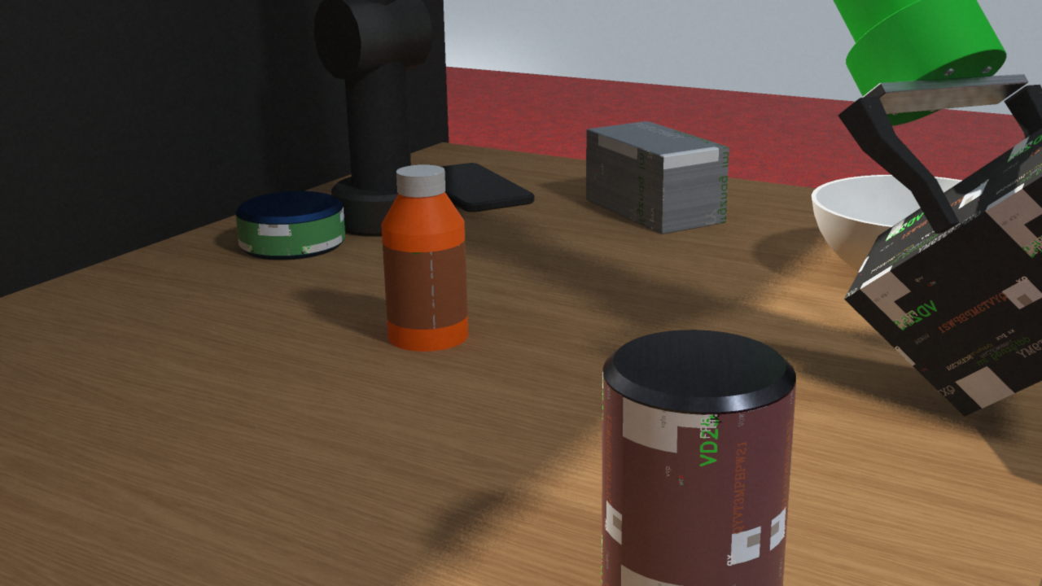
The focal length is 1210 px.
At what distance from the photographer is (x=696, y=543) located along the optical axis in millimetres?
452

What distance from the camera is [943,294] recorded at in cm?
61.6

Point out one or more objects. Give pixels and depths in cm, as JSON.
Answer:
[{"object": "bottle", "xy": [424, 264], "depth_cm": 74.7}, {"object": "phone", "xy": [482, 189], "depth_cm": 110.5}]

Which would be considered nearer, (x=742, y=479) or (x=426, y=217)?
(x=742, y=479)

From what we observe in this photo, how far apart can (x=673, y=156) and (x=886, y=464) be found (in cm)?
41.3

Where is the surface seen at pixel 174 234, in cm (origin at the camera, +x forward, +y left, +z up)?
(101.1, 28.9, 4.9)

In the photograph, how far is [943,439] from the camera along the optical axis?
641 millimetres

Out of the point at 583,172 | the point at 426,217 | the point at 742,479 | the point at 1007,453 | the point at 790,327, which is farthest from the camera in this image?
the point at 583,172

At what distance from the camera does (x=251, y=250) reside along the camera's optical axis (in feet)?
3.112

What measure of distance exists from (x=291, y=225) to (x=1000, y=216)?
54.2 cm

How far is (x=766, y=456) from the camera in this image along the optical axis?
0.448 meters

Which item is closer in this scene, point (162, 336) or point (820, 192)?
point (162, 336)

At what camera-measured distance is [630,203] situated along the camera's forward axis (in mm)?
1026

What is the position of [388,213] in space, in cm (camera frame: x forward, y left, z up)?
(75.8, 8.3, 5.0)

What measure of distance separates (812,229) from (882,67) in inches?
14.95

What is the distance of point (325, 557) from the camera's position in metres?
0.543

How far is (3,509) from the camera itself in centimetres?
58.9

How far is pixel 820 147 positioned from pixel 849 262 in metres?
3.872
